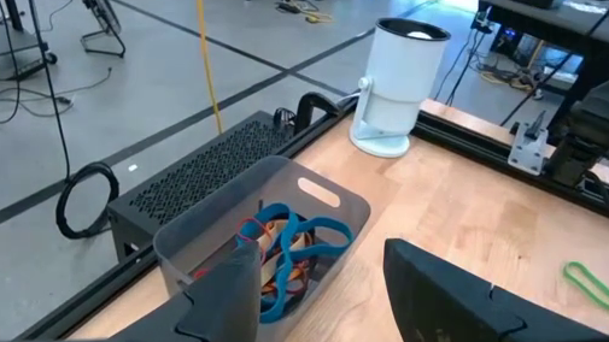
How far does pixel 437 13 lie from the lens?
4.75 metres

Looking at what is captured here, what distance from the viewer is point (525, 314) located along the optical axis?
64 millimetres

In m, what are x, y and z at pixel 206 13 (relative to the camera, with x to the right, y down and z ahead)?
(-0.919, -1.472, 3.649)

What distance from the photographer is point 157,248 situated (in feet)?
1.08

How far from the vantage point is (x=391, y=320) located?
0.40 meters

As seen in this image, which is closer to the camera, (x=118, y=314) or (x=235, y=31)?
(x=118, y=314)

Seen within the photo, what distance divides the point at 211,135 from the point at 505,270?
6.007ft

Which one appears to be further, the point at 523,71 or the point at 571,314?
the point at 523,71

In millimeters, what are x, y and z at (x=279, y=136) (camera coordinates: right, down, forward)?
(-75, -98, 1129)

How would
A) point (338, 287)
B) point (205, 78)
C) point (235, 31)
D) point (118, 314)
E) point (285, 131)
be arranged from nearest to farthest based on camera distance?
1. point (118, 314)
2. point (338, 287)
3. point (285, 131)
4. point (205, 78)
5. point (235, 31)

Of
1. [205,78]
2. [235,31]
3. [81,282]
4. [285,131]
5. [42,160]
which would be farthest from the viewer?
[235,31]

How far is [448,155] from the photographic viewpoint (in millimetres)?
683

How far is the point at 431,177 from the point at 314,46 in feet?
9.91

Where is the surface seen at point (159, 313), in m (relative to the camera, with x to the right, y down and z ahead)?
(-0.024, 0.024, 0.063)

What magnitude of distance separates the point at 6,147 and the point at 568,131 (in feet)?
6.96

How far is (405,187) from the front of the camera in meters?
0.59

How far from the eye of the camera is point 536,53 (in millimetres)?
3507

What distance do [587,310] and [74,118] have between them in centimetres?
225.6

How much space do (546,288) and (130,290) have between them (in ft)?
1.56

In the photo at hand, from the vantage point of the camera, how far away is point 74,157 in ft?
5.85

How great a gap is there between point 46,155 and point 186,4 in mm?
2536

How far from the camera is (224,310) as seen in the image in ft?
0.21
